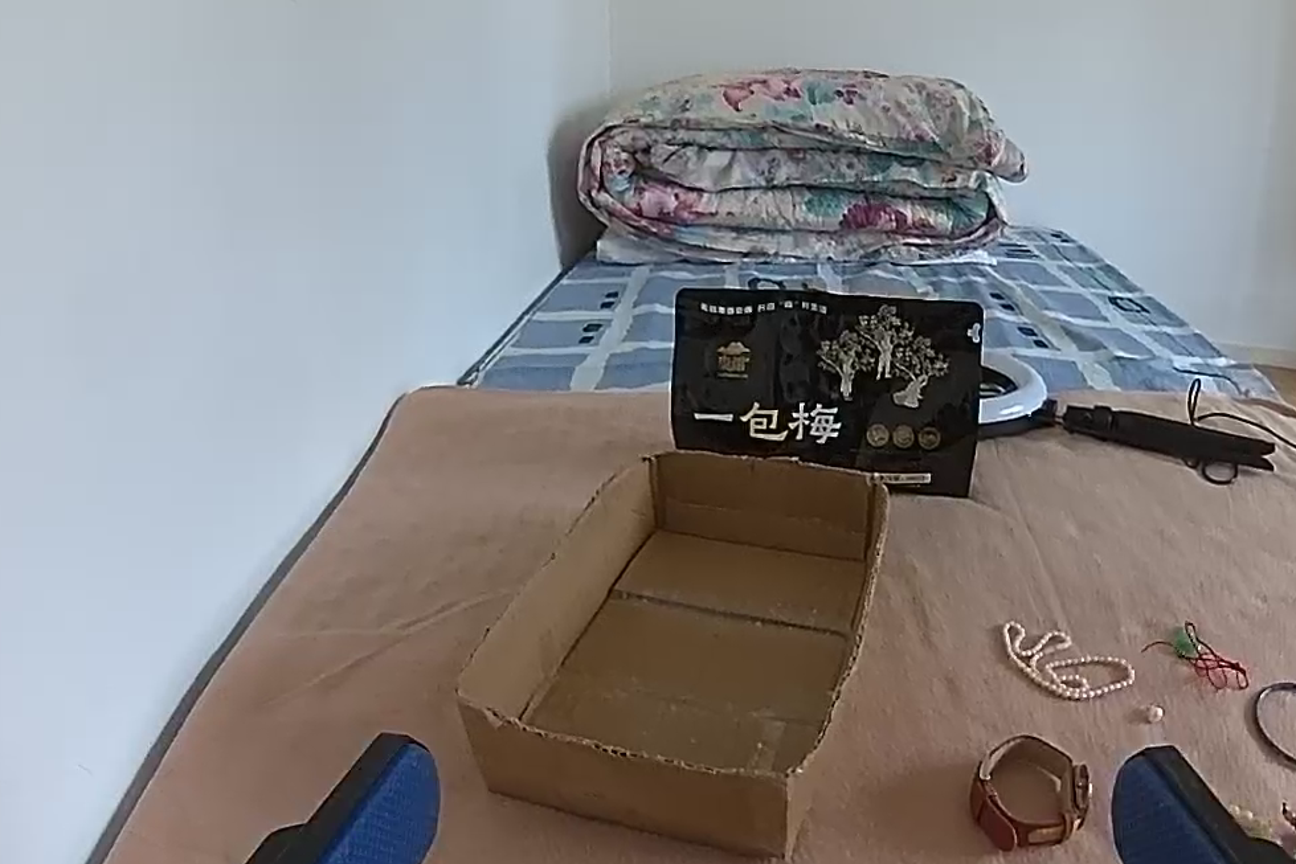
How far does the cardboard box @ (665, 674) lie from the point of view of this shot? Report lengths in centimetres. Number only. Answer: 45.1
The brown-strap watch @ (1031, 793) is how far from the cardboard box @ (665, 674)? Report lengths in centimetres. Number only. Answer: 20.9
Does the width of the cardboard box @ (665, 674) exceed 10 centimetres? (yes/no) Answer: Yes.
